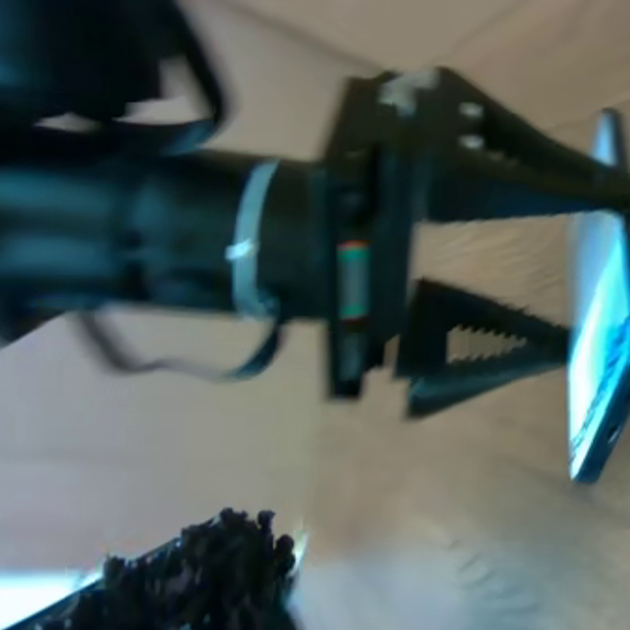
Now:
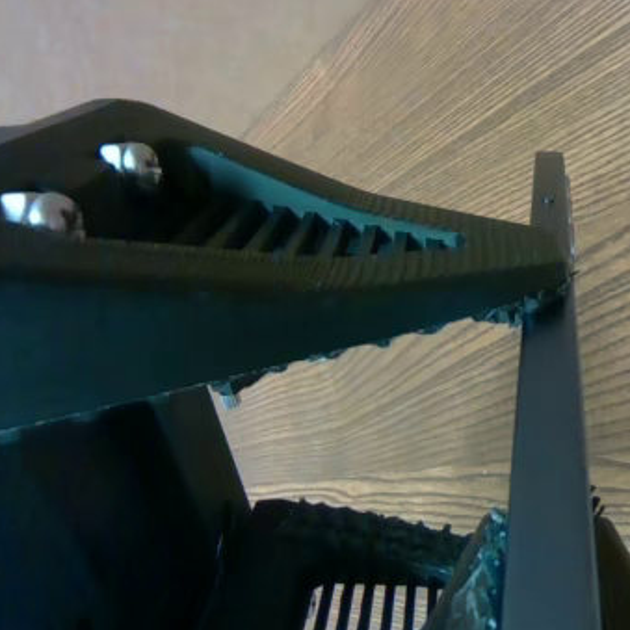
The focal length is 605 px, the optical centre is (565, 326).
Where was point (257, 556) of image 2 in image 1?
moved
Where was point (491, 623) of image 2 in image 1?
on the gripper
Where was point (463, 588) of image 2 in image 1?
on the gripper
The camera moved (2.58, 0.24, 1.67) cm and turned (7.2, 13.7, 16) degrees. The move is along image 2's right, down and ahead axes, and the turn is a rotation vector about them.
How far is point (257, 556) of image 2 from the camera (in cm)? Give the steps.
Match in image 1: it moved, so can't triangulate
Depth by eye ≈ 13.7 cm
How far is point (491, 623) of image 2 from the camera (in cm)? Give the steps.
Match in image 1: it moves with the camera, so can't triangulate
Depth by eye ≈ 6.1 cm
